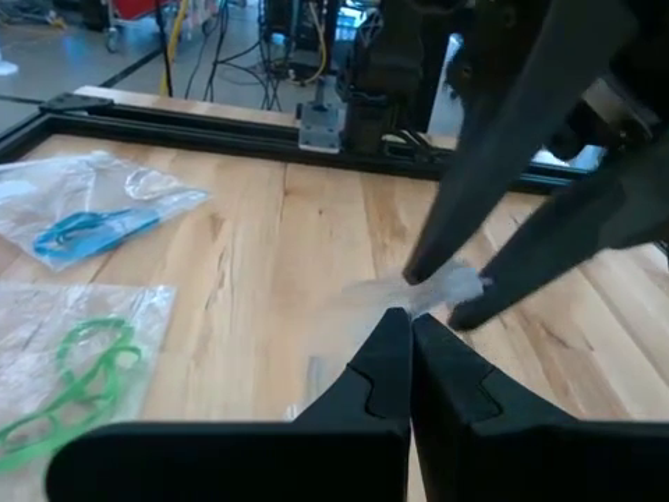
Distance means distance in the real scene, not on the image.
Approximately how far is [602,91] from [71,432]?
283 millimetres

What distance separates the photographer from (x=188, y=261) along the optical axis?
1.249 feet

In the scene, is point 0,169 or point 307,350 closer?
point 307,350

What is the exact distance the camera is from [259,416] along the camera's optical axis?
0.880 ft

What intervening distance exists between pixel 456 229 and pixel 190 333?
25.3 centimetres

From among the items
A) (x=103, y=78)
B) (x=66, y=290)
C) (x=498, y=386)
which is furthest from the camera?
(x=103, y=78)

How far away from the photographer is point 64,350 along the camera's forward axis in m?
0.29

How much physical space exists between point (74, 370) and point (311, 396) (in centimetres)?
14.1

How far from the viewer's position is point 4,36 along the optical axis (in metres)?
3.40

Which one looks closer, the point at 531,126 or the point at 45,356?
the point at 531,126

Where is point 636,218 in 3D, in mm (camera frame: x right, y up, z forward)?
(75, 8, 106)

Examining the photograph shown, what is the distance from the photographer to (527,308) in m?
0.39

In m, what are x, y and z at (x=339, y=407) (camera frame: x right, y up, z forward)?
(0.001, -0.021, 0.061)

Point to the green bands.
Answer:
(81,392)

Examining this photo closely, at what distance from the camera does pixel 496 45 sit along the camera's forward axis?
125mm

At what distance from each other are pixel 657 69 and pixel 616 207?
4.2 cm

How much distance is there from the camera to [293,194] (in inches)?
19.71

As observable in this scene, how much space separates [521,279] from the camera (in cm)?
10.5

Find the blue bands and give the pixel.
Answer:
[92, 230]
